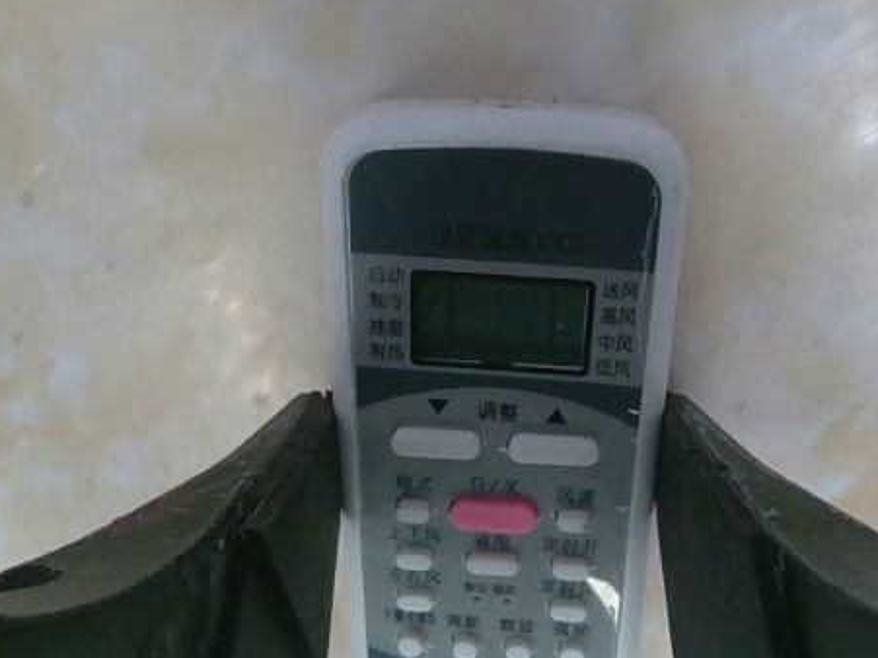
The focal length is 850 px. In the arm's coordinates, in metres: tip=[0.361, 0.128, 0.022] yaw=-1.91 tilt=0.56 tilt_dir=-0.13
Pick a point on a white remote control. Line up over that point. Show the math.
White remote control: pixel (505, 329)
Where the gripper would land: (499, 411)
Error right in the picture ≈ 0.003 m
Error up in the picture ≈ 0.021 m
Picture right, in the arm's axes = (cos(yaw), sin(yaw)) = (cos(-1.91), sin(-1.91)) = (-0.333, -0.943)
Picture up, in the arm's axes = (-sin(yaw), cos(yaw)) = (0.943, -0.333)
Move = error right * picture right + error up * picture up = 0.003 * (-0.333, -0.943) + 0.021 * (0.943, -0.333) = (0.019, -0.010) m
Target = tip + move = (0.361, 0.128) + (0.019, -0.010) = (0.380, 0.118) m
Length of the move = sqrt(0.019^2 + (-0.010)^2) = 0.021 m
Lined up to begin with (within 0.02 m)? 0.021 >= 0.02, so no
